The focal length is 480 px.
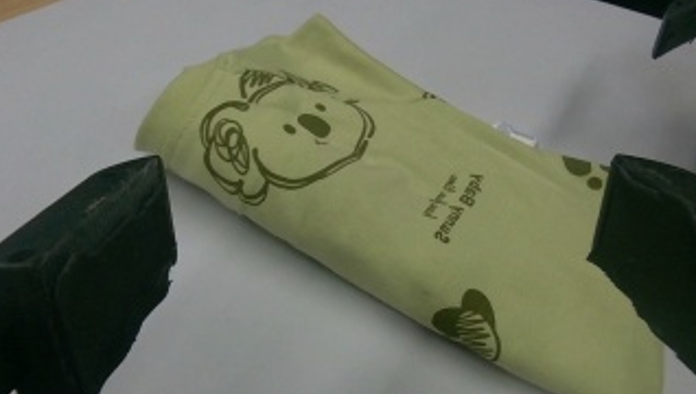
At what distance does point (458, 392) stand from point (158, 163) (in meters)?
0.142

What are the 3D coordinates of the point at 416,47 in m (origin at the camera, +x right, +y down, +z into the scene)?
(0.050, -0.108, 0.342)

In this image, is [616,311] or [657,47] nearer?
[616,311]

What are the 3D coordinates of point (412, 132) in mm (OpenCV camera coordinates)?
(32, -32, 237)

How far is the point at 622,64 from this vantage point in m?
0.342

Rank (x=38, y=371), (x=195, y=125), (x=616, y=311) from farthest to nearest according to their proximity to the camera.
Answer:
(x=195, y=125) > (x=616, y=311) > (x=38, y=371)

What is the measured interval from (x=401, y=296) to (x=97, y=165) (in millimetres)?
170

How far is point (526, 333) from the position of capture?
0.174 metres

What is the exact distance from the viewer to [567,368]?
0.552ft

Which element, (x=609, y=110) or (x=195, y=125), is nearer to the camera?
(x=195, y=125)

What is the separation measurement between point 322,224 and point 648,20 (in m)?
0.365

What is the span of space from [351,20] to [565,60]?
16.0 cm

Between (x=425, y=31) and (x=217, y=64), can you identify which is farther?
(x=425, y=31)

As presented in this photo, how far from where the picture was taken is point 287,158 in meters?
0.199

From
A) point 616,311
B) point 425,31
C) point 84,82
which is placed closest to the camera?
point 616,311

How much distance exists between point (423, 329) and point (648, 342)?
0.270ft

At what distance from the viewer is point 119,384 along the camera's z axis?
17.1 cm

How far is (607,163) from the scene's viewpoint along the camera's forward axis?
10.53 inches

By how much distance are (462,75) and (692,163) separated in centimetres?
14.5

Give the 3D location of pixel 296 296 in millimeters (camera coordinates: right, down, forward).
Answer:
(-22, 42, 200)

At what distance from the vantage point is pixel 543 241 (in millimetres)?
204

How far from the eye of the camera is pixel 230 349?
0.183 m

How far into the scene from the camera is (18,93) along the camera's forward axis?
0.277 m
